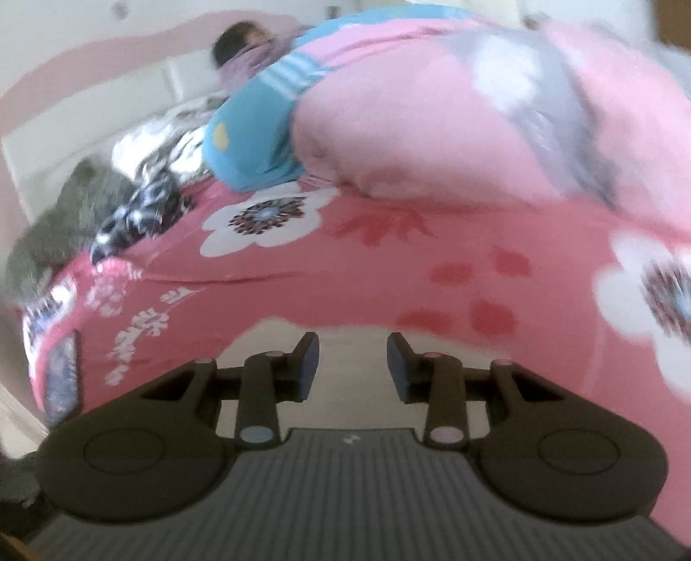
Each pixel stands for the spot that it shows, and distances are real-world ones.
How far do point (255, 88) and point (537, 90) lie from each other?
447 mm

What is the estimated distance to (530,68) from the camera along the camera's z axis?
0.29 m

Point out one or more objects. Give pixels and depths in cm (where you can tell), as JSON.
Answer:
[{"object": "pale beige strip", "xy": [354, 337]}, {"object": "dark patterned cloth", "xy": [138, 212], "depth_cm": 54.9}]

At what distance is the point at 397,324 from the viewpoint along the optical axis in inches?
11.42

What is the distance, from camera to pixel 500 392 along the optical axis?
2.81 inches

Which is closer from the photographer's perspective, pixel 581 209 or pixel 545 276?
pixel 545 276

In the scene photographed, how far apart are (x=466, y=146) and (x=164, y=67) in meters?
1.07

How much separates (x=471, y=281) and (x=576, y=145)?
24.6 centimetres

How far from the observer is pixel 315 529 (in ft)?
0.11

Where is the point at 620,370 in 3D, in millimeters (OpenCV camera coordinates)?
(222, 85, 188)

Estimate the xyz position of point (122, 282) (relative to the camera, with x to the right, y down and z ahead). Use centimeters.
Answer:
(-37.7, 2.6, 43.5)

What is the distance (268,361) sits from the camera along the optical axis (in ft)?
0.30

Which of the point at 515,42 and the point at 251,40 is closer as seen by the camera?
the point at 515,42

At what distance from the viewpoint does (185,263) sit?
1.459ft

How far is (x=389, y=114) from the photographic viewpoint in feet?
1.27

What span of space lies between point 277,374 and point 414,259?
293 millimetres

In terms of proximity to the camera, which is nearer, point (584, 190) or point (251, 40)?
point (584, 190)

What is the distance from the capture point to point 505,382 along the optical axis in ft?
0.24
